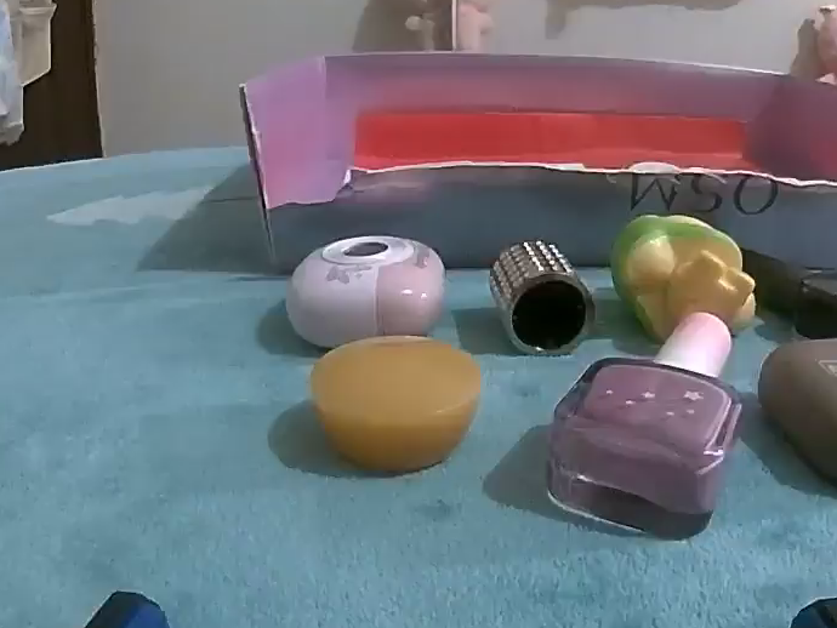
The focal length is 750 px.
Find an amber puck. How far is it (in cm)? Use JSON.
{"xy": [397, 403], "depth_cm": 15.2}
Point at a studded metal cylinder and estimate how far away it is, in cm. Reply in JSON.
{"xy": [542, 293], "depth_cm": 20.5}
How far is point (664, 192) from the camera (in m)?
0.249
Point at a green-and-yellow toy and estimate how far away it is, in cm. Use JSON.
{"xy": [684, 273], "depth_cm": 19.9}
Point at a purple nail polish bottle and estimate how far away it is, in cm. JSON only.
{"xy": [645, 449], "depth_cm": 13.7}
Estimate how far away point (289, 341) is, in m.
0.213
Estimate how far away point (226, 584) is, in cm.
12.4
